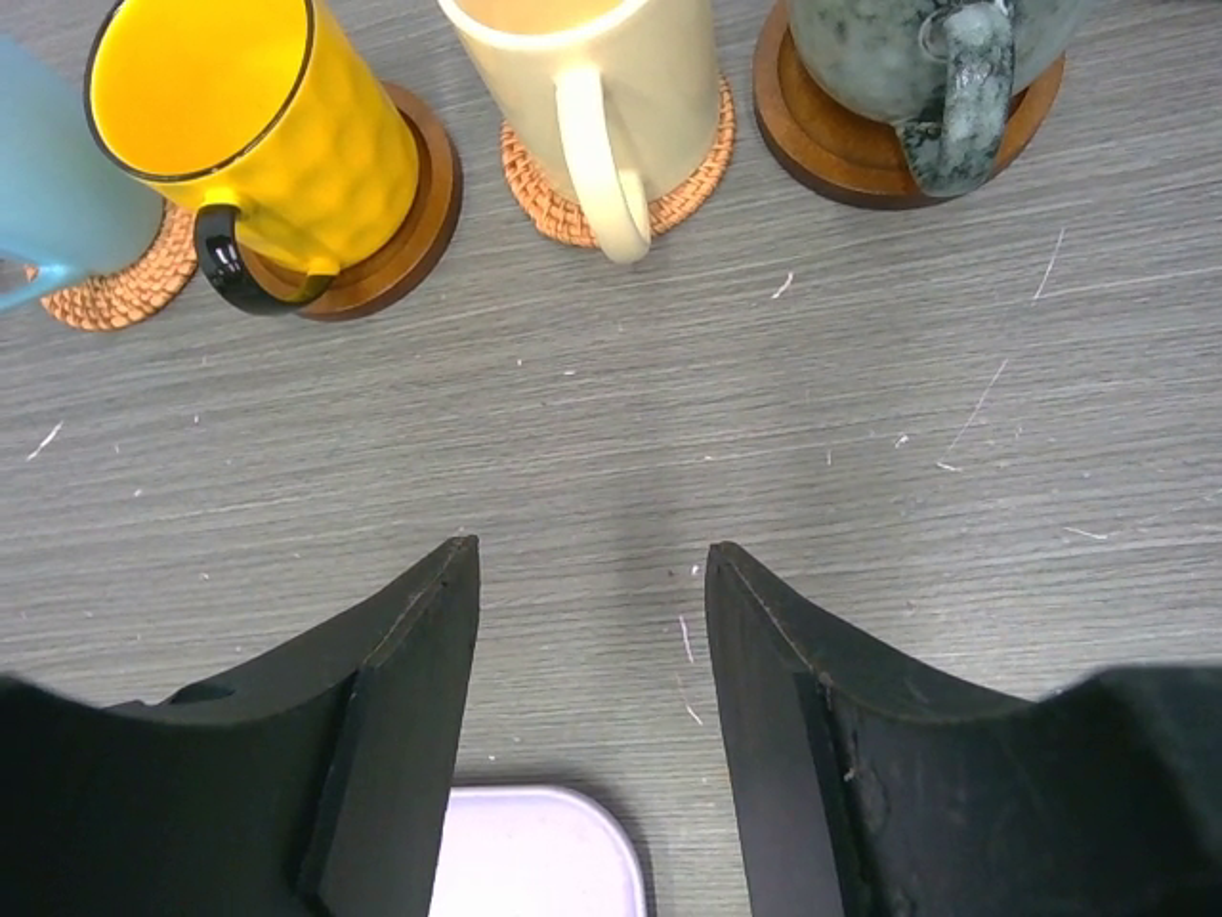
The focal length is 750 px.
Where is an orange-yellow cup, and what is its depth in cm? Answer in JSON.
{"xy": [239, 106], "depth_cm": 29.4}
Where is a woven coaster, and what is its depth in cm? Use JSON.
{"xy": [558, 218], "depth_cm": 30.3}
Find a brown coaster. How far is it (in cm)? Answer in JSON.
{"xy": [842, 153], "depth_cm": 27.5}
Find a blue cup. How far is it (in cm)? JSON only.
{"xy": [79, 220], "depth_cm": 30.5}
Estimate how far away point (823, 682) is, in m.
0.08
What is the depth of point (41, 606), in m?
0.34
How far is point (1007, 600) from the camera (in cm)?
24.9
